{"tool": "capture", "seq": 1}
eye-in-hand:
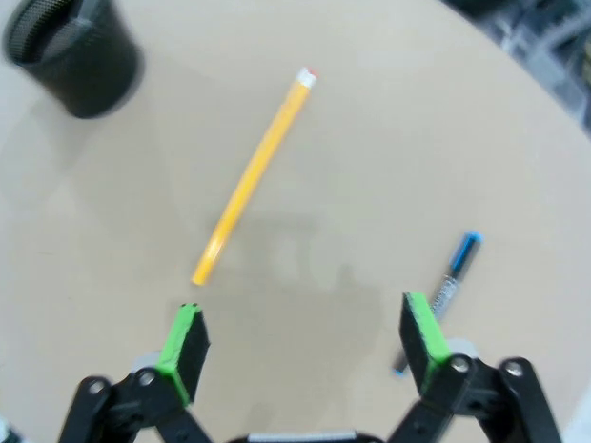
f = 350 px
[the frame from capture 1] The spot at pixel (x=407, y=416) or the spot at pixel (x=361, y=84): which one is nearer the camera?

The spot at pixel (x=407, y=416)

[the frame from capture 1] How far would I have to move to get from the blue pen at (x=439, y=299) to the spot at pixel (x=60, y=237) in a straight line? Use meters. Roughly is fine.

~0.30 m

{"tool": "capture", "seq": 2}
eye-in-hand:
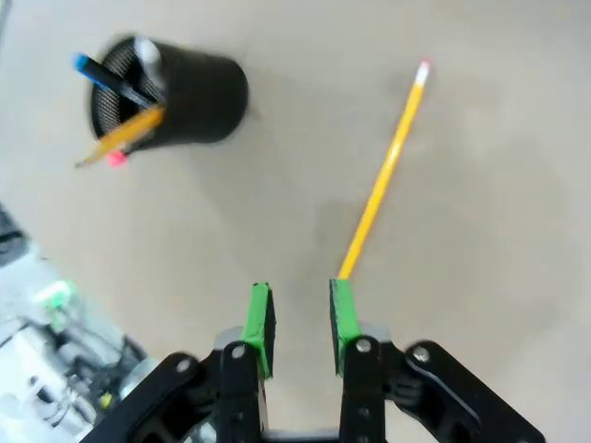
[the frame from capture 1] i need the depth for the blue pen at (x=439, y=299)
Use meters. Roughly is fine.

~0.26 m

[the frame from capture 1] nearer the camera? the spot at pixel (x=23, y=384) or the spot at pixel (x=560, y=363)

The spot at pixel (x=23, y=384)

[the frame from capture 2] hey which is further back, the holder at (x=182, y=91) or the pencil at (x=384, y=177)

The pencil

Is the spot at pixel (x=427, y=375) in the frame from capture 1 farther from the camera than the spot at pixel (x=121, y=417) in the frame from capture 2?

Yes

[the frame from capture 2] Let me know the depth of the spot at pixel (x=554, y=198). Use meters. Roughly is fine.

~0.20 m

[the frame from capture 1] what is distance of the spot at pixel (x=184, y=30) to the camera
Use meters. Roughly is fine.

~0.25 m

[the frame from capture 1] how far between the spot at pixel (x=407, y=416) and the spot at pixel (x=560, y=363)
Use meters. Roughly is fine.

~0.35 m

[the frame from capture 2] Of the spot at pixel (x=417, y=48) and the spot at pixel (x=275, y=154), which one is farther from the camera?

The spot at pixel (x=275, y=154)

